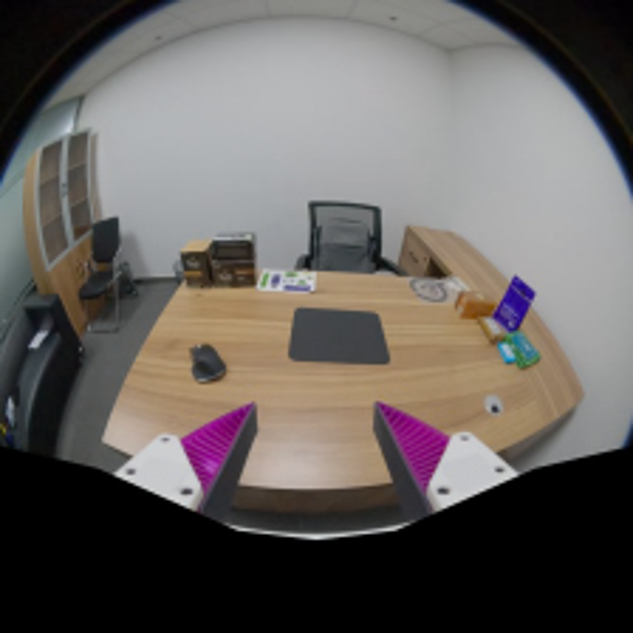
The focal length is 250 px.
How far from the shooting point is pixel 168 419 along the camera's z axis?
0.418 m

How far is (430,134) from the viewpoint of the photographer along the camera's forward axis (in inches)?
55.60

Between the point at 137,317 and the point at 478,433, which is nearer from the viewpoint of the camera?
the point at 478,433

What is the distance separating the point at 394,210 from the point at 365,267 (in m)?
0.908

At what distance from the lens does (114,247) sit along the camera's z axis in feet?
4.847

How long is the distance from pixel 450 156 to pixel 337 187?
1042mm

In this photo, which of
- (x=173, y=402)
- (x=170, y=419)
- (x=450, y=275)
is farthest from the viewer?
(x=450, y=275)

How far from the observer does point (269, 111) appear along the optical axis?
4.331 feet

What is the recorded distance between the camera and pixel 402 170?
163.8 centimetres

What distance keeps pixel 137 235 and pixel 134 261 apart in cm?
29.5

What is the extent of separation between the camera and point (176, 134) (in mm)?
1314

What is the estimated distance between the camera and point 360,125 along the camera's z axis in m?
1.418

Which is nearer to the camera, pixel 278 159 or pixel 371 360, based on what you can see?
pixel 371 360

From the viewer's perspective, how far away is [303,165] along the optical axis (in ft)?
5.306

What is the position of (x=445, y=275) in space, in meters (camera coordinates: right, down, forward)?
(0.766, -0.239, 1.328)

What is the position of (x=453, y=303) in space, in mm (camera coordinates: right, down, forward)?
(520, -44, 840)

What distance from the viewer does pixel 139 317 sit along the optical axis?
5.617ft

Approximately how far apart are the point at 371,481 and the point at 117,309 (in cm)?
210.9

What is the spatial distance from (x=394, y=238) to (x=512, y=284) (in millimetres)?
1422

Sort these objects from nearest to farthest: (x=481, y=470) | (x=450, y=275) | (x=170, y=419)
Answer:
(x=481, y=470) < (x=170, y=419) < (x=450, y=275)

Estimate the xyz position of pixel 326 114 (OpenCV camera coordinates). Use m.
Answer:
(0.070, -1.477, 1.361)

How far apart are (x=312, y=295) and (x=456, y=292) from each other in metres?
0.600

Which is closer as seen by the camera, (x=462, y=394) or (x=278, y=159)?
(x=462, y=394)
